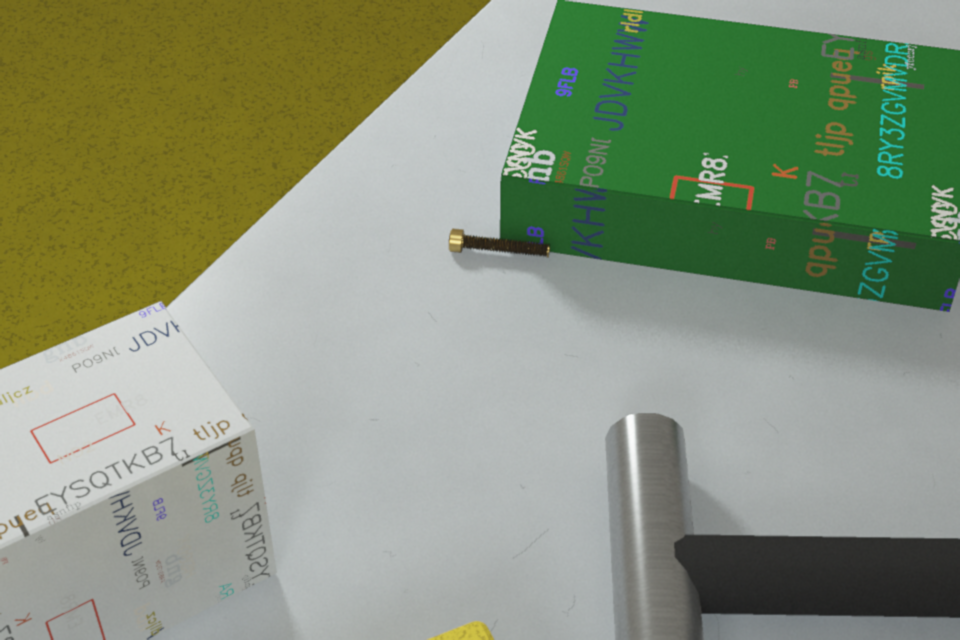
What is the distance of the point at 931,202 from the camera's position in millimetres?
587

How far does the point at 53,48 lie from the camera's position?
2103 millimetres

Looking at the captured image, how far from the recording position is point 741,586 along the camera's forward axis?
485mm

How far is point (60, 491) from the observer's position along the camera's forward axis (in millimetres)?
444

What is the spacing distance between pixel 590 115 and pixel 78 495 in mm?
270

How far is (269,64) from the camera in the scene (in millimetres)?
2079

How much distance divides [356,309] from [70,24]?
1672 millimetres

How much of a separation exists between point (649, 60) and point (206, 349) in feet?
0.709

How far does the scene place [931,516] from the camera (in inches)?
20.85

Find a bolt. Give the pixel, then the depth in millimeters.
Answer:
(494, 244), 614 millimeters

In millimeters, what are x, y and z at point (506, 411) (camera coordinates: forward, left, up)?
(562, -9, -32)

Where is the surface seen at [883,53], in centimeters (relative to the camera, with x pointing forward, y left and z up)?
(65.1, -16.6, 10.9)

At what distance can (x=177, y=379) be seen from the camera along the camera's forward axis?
1.555 feet

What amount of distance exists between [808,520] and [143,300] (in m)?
1.338

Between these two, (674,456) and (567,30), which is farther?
(567,30)

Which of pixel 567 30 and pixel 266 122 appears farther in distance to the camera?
pixel 266 122

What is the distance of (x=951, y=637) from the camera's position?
0.497 meters

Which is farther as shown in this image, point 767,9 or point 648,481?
point 767,9
